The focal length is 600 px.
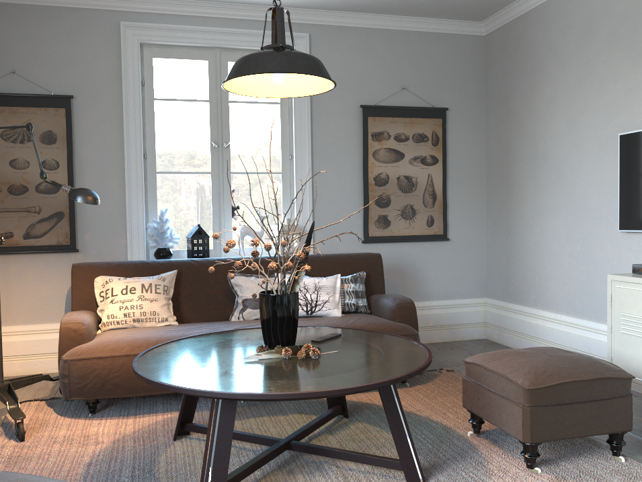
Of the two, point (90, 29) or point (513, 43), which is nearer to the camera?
point (90, 29)

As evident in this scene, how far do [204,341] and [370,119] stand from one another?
8.72ft

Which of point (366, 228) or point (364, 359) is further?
point (366, 228)

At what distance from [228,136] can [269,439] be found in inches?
105

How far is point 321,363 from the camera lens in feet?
8.03

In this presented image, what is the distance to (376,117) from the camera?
4.92 meters

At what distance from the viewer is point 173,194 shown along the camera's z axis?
4585mm

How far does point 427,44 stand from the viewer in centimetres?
508

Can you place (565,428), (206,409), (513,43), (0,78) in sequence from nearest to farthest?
(565,428), (206,409), (0,78), (513,43)

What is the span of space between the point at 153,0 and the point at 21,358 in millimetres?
2784

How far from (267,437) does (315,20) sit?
338 cm

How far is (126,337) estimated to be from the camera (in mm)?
3337

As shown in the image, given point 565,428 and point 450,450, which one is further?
point 450,450

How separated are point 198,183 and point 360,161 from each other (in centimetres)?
134

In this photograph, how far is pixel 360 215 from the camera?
496 centimetres

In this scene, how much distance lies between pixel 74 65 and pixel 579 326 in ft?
13.3

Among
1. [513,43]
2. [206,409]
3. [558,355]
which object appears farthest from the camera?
[513,43]

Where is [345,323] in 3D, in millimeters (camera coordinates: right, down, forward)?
(153, 508, 3665)

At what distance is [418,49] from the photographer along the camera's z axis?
506 cm

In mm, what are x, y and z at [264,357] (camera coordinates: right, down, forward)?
(-241, 497, 2541)

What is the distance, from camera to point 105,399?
3.59 metres

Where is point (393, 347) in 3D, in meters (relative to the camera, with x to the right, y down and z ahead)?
(0.33, 0.49, 2.72)

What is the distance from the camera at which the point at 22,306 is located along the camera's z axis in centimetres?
428
